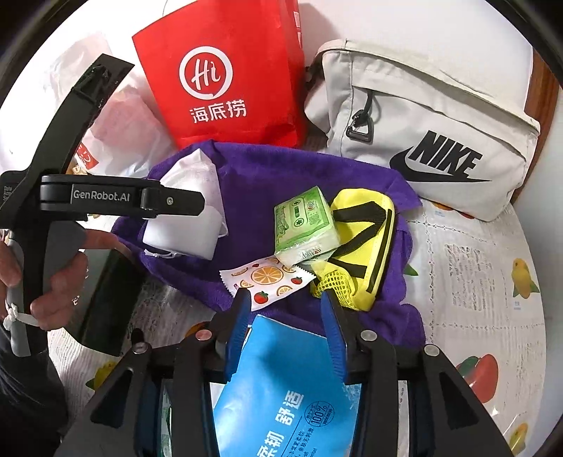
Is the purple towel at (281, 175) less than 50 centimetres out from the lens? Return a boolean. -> true
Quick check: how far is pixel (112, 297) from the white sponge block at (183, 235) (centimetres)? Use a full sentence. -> Pixel (112, 297) and the white sponge block at (183, 235) are 10.8 centimetres apart.
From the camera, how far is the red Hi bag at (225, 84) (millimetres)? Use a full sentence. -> Seen from the camera, the red Hi bag at (225, 84) lies at a depth of 230 millimetres.
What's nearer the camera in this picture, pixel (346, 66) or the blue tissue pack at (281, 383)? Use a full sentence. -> Measured from the camera, the closer of pixel (346, 66) and the blue tissue pack at (281, 383) is the blue tissue pack at (281, 383).
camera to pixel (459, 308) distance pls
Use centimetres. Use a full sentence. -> Along the camera's viewing axis, pixel (459, 308) is 16.2 centimetres out.
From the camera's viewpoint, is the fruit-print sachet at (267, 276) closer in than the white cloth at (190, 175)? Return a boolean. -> true
